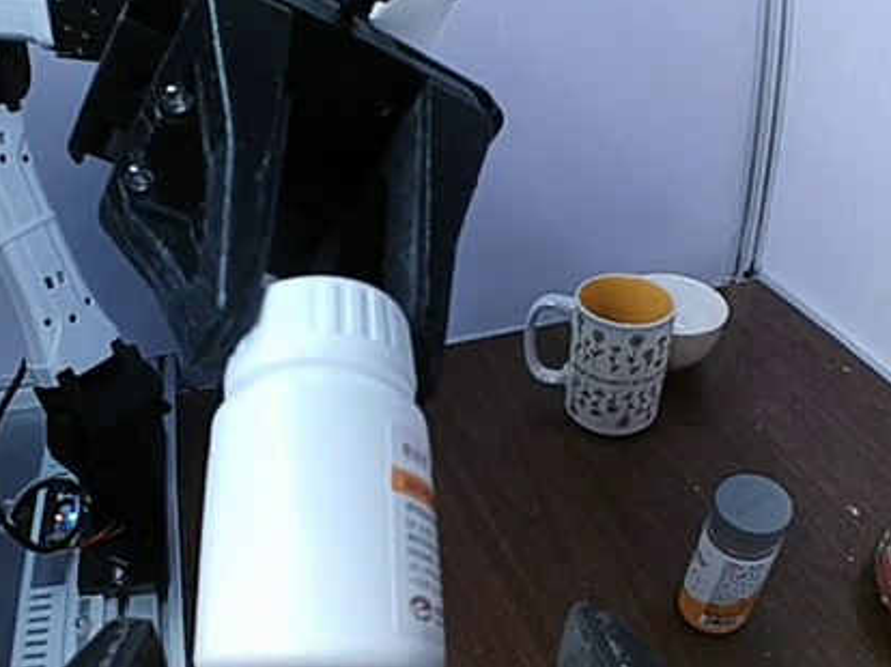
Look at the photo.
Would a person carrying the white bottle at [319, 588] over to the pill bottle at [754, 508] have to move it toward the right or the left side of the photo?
Right.
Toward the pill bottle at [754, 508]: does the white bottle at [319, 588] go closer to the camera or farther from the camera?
Farther.
